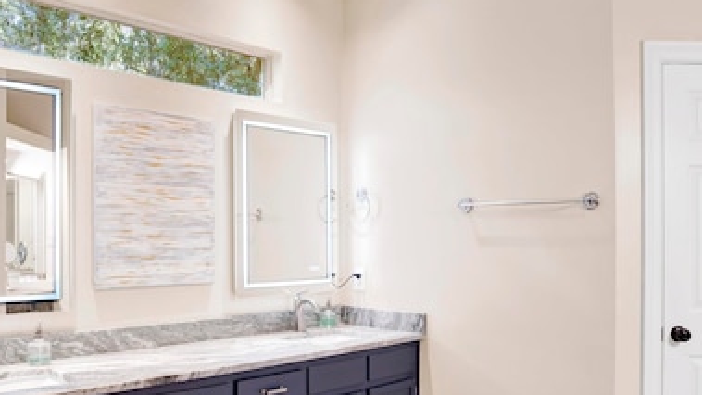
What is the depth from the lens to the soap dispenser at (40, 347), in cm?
251.2
